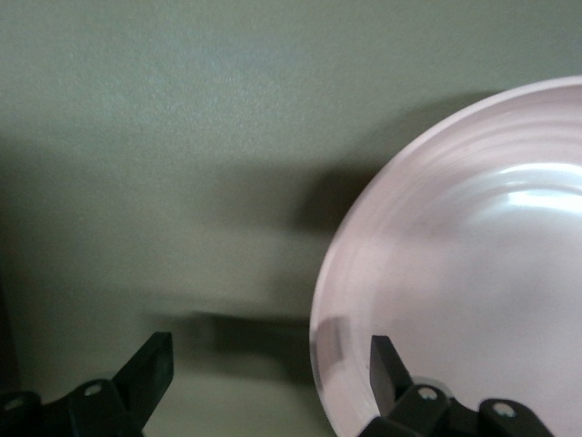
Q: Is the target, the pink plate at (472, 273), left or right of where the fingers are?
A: right
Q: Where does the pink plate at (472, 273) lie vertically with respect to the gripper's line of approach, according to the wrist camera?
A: up 39 millimeters
